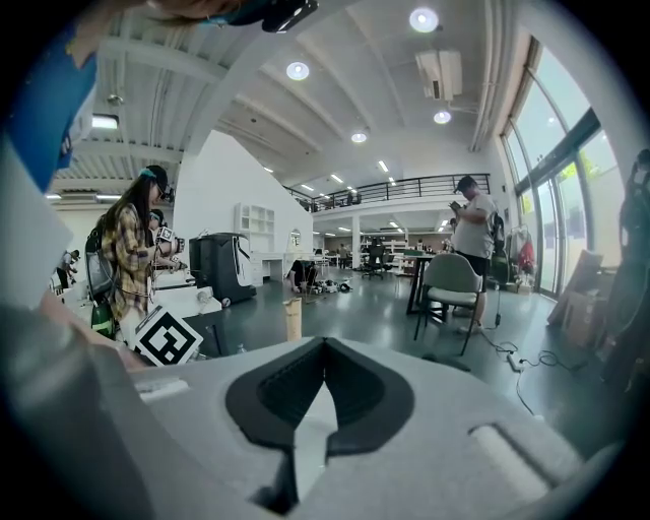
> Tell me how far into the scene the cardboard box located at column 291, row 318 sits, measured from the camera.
I'd estimate 0.312 m.
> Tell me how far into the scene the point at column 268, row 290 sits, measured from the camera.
I'd estimate 2.922 m.
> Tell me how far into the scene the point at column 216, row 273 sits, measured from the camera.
I'd estimate 1.832 m.
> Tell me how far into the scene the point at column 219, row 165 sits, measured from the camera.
I'd estimate 2.594 m.
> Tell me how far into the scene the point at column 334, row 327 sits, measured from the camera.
I'd estimate 1.574 m.
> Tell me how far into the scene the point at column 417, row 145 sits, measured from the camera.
I'd estimate 4.677 m.
